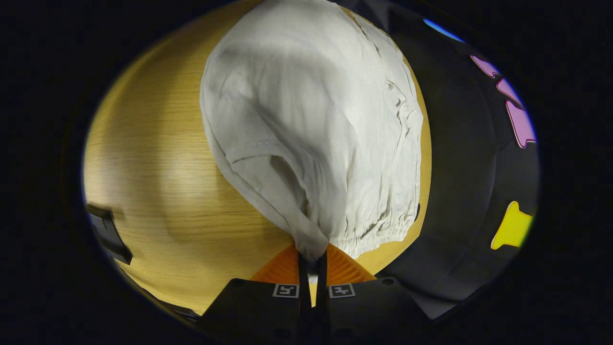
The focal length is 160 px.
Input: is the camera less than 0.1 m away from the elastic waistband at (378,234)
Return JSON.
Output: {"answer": false}
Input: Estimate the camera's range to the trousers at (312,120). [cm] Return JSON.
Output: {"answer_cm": 11.4}
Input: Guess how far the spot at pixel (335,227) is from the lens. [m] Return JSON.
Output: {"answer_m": 0.134}
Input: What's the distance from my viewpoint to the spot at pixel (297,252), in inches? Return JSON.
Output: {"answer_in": 4.2}
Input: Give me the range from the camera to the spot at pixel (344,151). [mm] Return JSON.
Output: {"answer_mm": 133}
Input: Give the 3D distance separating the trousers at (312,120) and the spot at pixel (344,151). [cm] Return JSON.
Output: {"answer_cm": 4.3}
